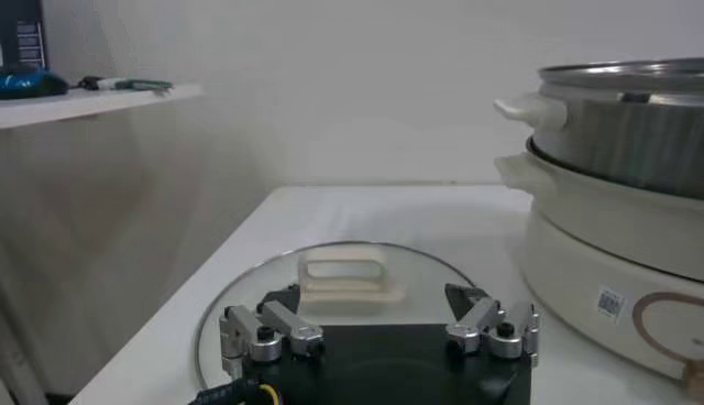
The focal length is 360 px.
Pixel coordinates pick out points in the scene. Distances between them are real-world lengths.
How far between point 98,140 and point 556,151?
0.88m

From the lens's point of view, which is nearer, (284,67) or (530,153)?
(530,153)

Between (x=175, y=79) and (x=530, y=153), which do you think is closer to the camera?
(x=530, y=153)

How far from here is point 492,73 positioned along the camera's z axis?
0.63 meters

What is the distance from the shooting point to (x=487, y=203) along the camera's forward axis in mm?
615

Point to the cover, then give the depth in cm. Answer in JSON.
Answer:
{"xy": [343, 275], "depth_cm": 34.2}

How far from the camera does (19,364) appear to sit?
1.07 m

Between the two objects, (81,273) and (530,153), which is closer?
(530,153)

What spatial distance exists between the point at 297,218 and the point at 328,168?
0.17 meters

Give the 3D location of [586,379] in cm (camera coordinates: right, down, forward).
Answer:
(18.2, 13.2, 27.9)

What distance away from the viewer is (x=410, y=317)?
352 millimetres

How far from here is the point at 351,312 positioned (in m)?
0.36

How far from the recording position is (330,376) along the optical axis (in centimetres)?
13.6

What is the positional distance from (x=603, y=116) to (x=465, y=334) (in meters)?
0.20

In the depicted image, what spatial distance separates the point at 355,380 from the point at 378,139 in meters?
0.60

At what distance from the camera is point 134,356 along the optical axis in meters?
0.33

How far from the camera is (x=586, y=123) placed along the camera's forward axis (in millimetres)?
264

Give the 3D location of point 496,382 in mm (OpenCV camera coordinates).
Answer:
(52, 63, 130)
